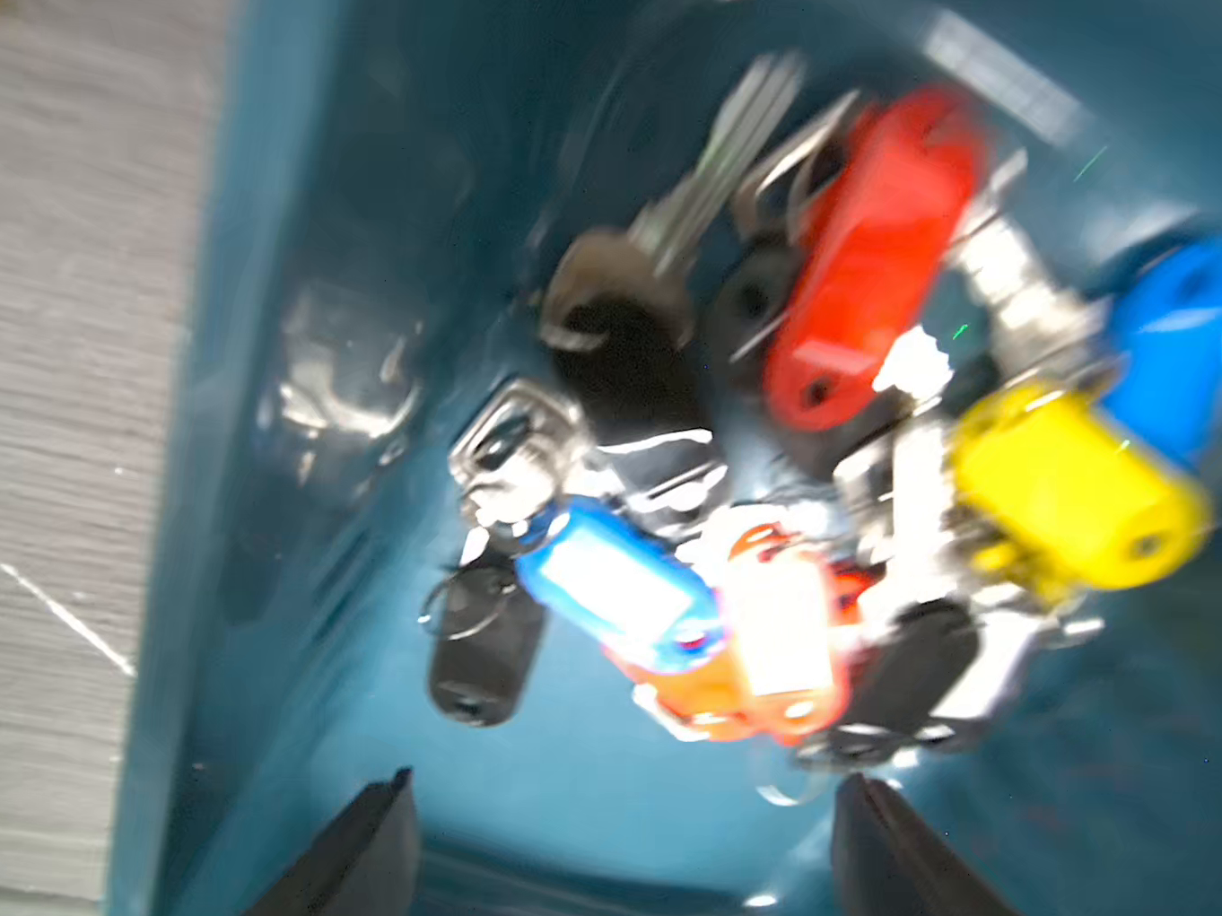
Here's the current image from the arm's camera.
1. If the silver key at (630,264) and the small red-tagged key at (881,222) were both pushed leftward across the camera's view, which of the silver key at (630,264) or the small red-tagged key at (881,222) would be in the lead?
The silver key.
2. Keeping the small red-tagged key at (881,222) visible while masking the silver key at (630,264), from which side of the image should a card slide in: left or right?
Left.
